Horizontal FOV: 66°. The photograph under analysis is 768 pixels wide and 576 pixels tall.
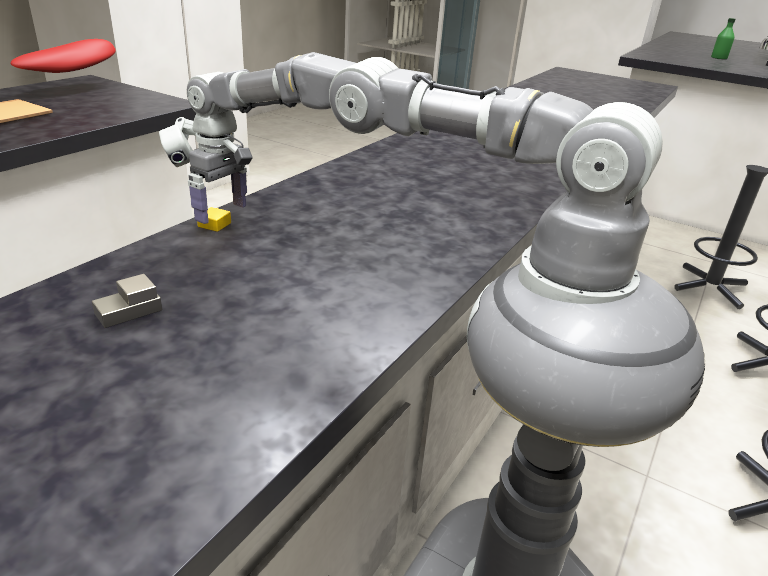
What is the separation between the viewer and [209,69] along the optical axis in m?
3.343

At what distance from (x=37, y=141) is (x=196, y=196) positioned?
31.02 inches

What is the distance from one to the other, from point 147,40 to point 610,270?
2901mm

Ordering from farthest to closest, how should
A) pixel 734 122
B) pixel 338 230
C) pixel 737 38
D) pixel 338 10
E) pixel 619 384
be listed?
pixel 338 10, pixel 737 38, pixel 734 122, pixel 338 230, pixel 619 384

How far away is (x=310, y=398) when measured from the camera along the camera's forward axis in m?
0.794

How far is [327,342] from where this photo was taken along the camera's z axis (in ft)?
2.965

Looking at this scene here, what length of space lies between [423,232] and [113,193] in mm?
1175

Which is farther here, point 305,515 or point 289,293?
point 289,293

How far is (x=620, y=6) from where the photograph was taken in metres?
4.214

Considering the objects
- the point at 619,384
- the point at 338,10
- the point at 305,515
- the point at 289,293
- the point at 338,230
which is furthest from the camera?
the point at 338,10

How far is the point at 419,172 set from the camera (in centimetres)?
157.7

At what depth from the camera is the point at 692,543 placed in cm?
167.0

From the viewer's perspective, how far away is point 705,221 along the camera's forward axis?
140.47 inches

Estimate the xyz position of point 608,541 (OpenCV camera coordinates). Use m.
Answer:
(0.629, 0.710, 1.659)

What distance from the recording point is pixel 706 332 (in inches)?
102.81

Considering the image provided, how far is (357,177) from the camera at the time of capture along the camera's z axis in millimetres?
1516

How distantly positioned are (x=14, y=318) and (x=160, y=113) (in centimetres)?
117.3

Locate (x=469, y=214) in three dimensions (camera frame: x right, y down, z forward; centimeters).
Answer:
(19.6, -16.9, 135.7)

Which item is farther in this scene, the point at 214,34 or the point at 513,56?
the point at 513,56

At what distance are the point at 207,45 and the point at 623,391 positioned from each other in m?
3.199

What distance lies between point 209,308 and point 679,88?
3303mm

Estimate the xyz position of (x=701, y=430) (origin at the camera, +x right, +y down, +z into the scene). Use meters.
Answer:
(1.110, 0.498, 2.070)
